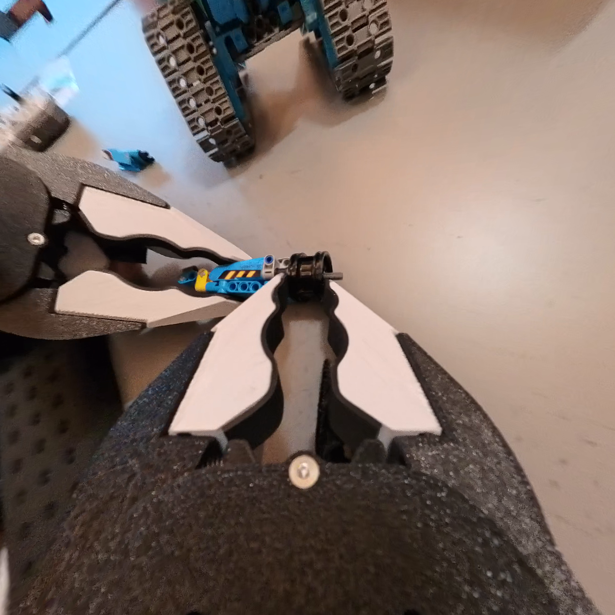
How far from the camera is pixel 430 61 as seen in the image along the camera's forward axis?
195 millimetres

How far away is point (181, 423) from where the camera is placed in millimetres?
64

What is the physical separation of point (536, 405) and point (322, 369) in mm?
104

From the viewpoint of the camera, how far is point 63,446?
174mm

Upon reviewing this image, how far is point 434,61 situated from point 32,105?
46.9cm

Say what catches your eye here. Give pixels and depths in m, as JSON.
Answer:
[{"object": "beige table", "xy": [466, 233], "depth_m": 0.152}, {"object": "assembly", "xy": [239, 276], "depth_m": 0.160}]

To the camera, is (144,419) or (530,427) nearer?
(144,419)

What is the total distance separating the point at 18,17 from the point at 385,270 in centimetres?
94.2

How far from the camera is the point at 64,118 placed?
347mm

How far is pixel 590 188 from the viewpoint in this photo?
5.44 inches

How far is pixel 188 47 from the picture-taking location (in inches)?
6.89

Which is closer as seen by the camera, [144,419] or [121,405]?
[144,419]

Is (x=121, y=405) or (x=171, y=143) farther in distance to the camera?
(x=171, y=143)

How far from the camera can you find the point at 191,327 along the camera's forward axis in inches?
7.70

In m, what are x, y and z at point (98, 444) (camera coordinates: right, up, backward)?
(-0.138, -0.091, -0.170)

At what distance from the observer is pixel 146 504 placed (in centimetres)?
4.7

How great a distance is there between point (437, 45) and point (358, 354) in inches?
10.11

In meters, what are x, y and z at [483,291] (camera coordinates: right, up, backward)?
(0.096, 0.009, -0.141)
